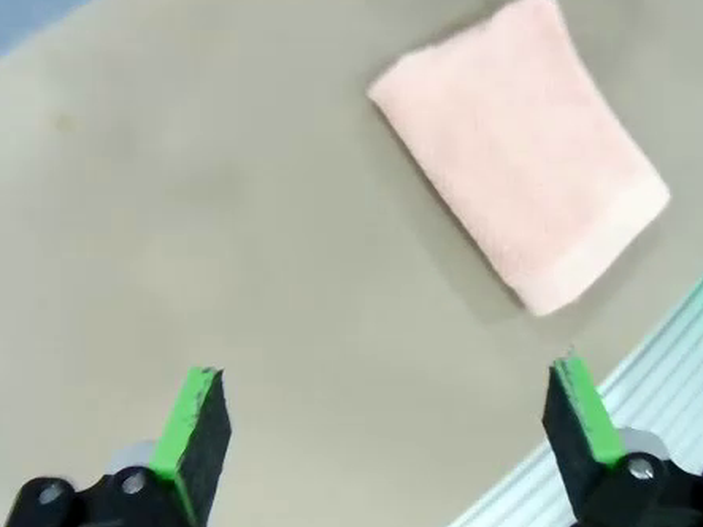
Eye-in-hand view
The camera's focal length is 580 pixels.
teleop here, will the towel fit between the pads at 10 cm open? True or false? false
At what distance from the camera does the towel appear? approx. 50.1 cm
